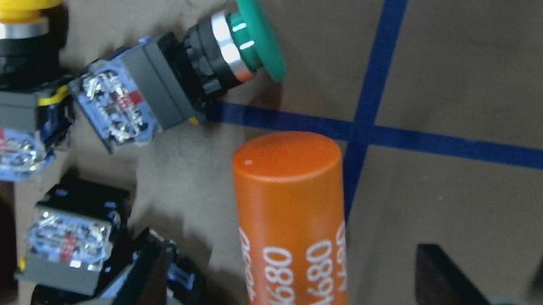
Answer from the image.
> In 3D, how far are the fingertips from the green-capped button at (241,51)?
Roughly 0.079 meters
